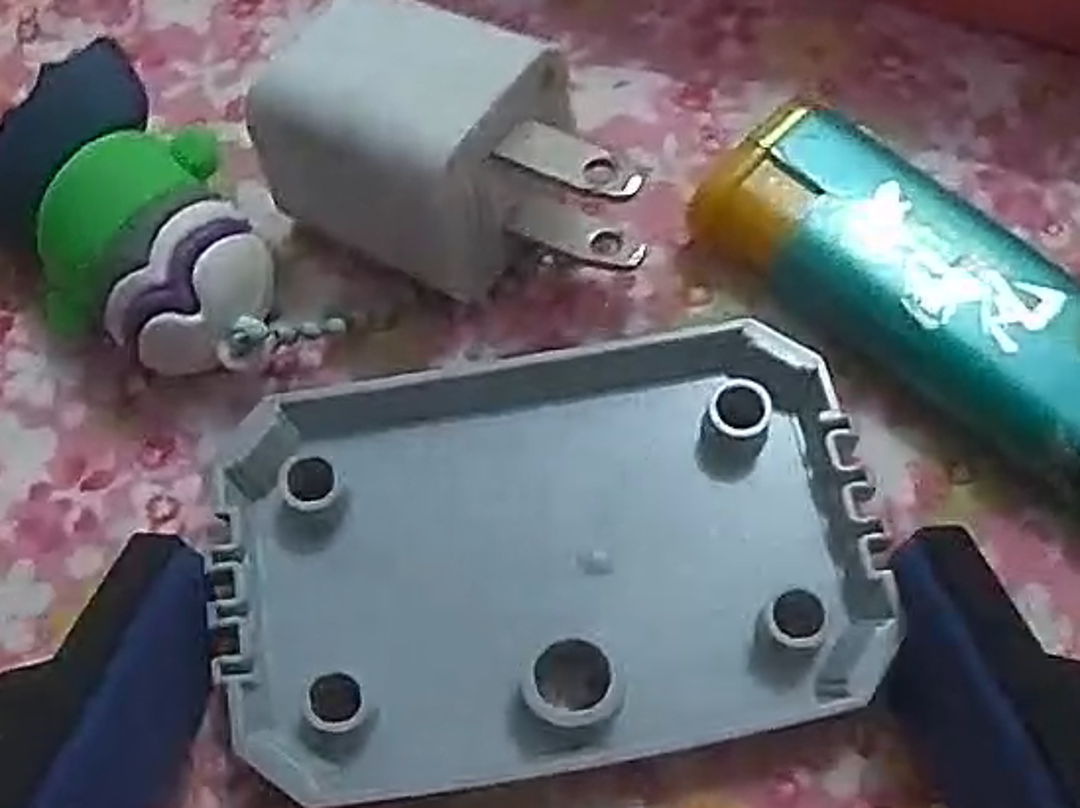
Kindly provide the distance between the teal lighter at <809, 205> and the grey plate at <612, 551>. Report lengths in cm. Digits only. 4.5
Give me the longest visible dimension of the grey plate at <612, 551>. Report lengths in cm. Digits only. 6.7
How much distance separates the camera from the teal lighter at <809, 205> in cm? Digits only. 13.6
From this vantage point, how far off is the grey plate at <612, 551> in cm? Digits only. 12.0
